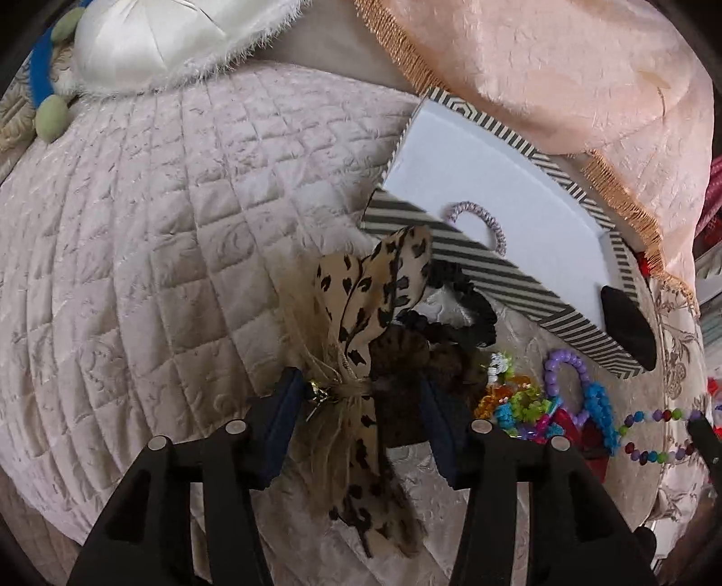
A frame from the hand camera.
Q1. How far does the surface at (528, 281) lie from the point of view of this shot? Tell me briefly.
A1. 14.6 cm, roughly.

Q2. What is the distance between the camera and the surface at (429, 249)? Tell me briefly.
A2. Estimated at 10.7 cm.

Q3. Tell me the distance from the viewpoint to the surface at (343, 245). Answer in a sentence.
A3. I'd say 16.0 cm.

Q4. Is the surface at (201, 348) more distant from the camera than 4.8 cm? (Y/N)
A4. Y

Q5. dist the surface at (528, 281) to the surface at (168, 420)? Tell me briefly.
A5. Close to 20.6 cm.

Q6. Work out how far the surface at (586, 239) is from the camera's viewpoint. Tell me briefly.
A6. Roughly 27.2 cm from the viewpoint.

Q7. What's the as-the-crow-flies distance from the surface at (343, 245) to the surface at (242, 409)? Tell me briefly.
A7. Roughly 10.5 cm.

